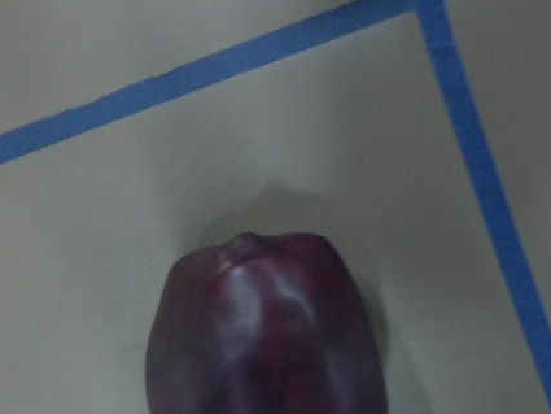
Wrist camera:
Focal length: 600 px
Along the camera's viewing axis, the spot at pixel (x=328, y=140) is 22.2 centimetres out.
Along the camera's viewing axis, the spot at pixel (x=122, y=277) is 23.6 centimetres out.
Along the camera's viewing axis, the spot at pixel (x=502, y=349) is 21.8 centimetres out.
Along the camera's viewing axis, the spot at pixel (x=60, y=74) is 23.3 centimetres out.
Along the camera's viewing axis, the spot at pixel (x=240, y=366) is 18.3 centimetres out.
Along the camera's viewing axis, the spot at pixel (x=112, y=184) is 23.4 centimetres out.
